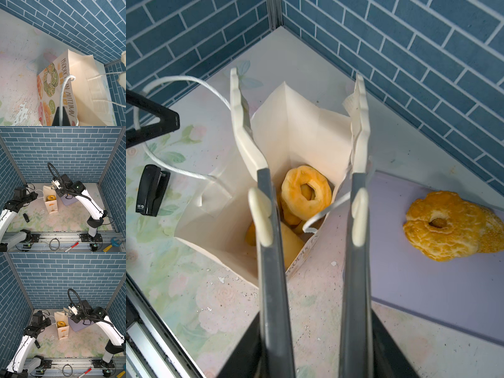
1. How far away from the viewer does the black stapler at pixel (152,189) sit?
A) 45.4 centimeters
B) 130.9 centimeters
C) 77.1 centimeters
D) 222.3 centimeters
A) 45.4 centimeters
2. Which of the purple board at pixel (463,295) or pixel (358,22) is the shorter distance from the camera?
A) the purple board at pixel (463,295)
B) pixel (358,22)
A) the purple board at pixel (463,295)
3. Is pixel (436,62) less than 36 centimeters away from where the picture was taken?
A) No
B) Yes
A) No
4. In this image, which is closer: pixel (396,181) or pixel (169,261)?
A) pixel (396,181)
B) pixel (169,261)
B) pixel (169,261)
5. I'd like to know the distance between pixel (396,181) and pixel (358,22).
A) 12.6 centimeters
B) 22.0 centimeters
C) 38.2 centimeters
C) 38.2 centimeters
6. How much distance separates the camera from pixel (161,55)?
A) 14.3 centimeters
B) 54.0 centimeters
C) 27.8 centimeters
B) 54.0 centimeters
